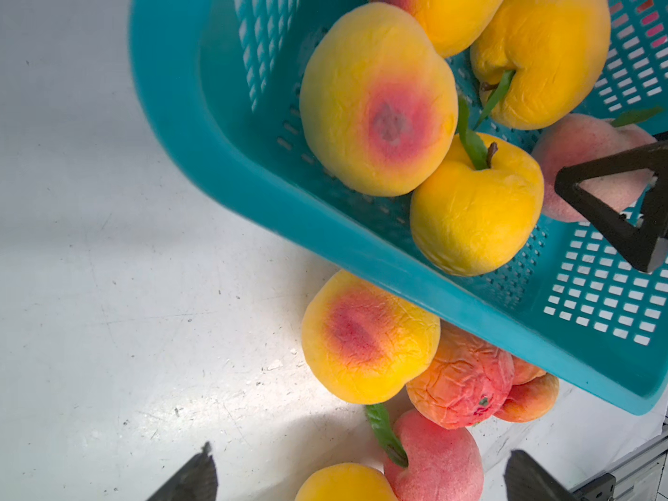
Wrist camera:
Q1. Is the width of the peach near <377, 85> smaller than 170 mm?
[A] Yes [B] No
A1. A

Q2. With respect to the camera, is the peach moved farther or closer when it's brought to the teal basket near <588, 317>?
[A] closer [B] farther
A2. B

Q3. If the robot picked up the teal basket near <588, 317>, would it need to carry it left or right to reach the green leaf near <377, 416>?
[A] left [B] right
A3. A

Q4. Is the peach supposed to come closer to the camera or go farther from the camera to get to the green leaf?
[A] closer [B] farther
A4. B

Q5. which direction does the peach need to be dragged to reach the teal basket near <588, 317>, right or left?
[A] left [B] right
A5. B

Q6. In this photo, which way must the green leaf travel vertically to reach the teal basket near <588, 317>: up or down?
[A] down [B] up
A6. B

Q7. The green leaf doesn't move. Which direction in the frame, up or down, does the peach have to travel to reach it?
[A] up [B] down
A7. B

